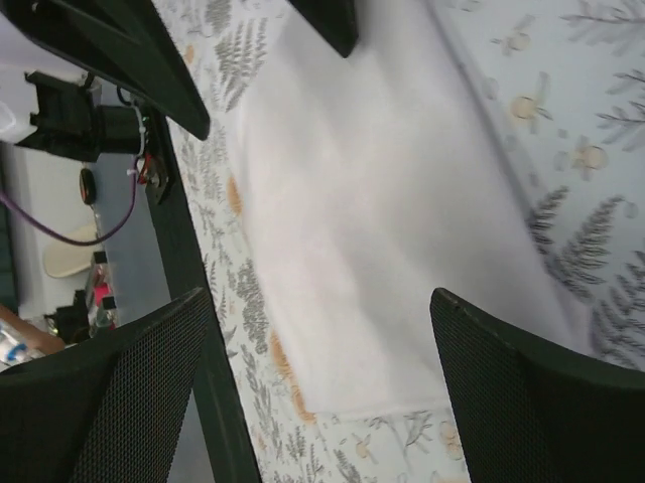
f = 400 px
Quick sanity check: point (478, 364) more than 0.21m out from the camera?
no
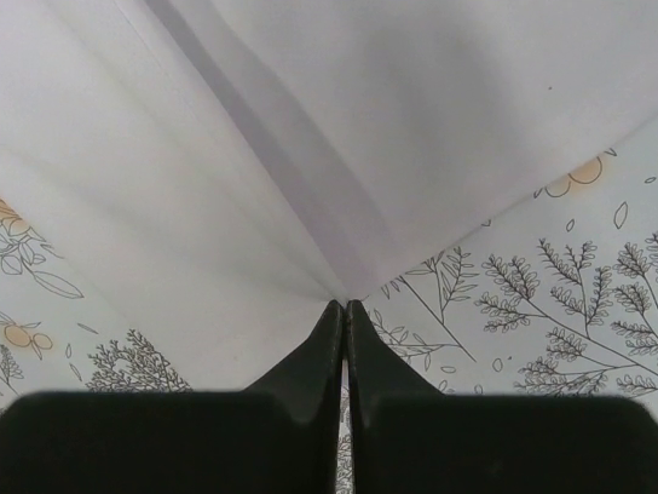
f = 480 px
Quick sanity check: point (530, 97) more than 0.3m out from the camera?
no
